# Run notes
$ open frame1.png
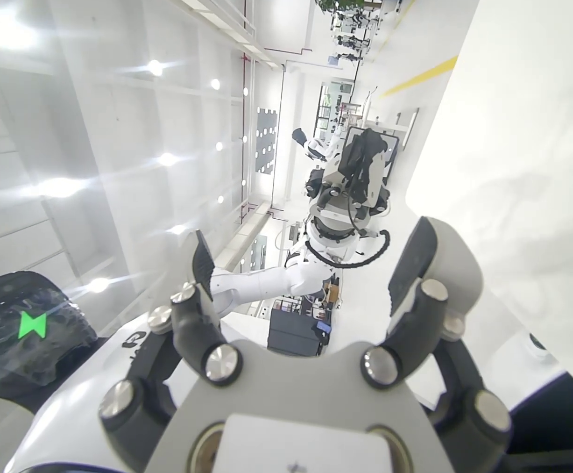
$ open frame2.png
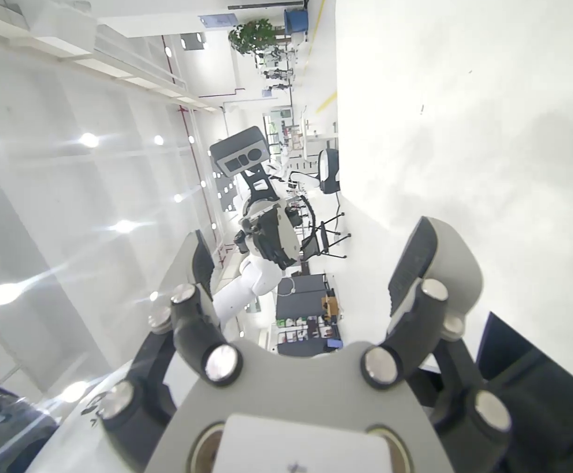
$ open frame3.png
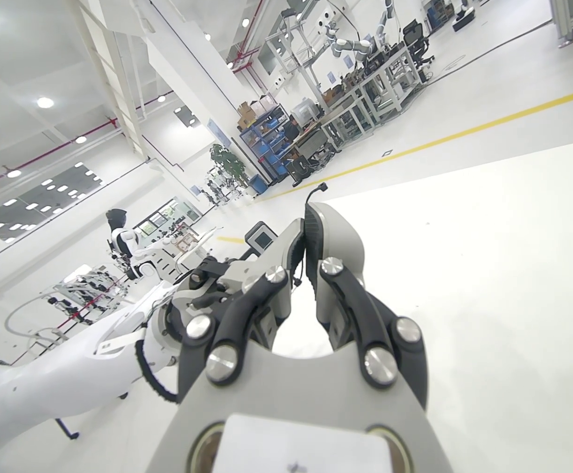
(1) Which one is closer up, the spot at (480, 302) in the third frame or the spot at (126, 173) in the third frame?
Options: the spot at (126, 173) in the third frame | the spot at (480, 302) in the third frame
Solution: the spot at (480, 302) in the third frame
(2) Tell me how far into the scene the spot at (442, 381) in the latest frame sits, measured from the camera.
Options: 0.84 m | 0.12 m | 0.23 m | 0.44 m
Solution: 0.23 m
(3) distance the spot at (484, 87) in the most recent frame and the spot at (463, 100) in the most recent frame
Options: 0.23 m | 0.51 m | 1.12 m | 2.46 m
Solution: 0.23 m
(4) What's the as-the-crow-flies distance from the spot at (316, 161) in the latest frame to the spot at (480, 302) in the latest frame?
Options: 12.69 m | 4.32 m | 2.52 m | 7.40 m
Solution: 4.32 m
